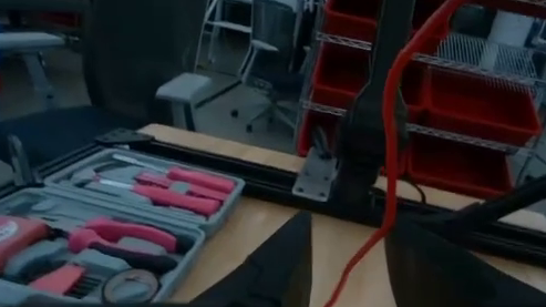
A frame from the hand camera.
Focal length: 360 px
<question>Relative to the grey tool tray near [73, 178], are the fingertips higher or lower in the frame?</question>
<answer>Lower.</answer>
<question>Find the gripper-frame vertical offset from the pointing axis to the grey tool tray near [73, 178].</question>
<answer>Down: 10.2 cm.</answer>
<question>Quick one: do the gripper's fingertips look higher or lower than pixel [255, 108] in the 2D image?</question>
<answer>Lower.</answer>
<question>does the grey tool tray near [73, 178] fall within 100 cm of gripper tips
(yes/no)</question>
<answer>Yes.</answer>
